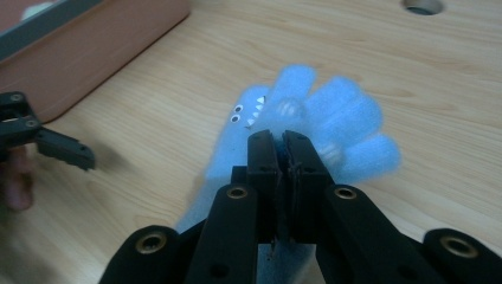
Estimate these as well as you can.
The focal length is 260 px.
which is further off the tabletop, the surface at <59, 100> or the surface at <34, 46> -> It's the surface at <34, 46>.
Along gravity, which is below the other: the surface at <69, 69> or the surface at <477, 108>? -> The surface at <477, 108> is lower.
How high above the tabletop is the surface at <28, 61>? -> Its height is 6.3 centimetres.
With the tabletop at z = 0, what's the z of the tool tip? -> The tips are 9.2 centimetres up.
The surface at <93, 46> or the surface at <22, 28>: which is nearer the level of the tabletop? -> It's the surface at <93, 46>.
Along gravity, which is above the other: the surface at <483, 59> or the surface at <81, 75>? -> It's the surface at <81, 75>.
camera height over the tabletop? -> It's 18.9 centimetres up.
